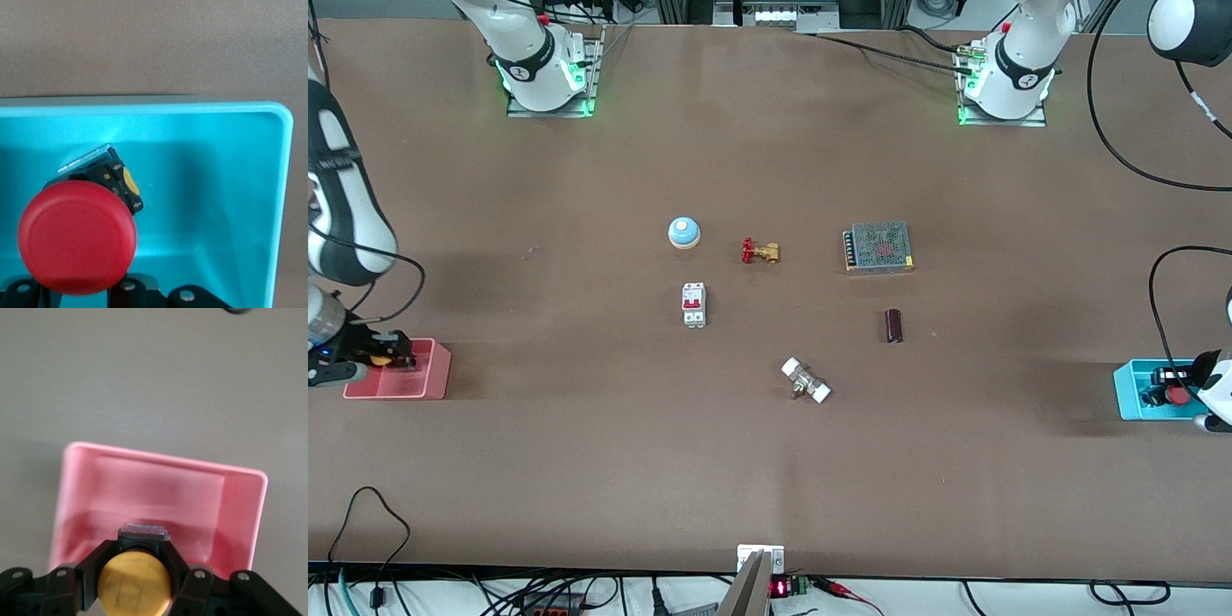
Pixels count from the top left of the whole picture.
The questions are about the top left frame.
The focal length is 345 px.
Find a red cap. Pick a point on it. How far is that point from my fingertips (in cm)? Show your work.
Where the fingertips would meet: at (85, 260), depth: about 16.4 cm
Red cap: at (78, 238), depth: about 10.4 cm
Forward = object depth - fingertip depth = 10.4 - 16.4 = -6.0 cm
Right of the fingertips: about 0.2 cm
Down from the fingertips: about -3.0 cm
Distance = sqrt(forward^2 + right^2 + down^2) = sqrt((-6.0)^2 + 0.2^2 + (-3.0)^2) = 6.7 cm
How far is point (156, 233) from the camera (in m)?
0.20
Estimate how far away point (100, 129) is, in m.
0.18
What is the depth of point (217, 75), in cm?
17.7
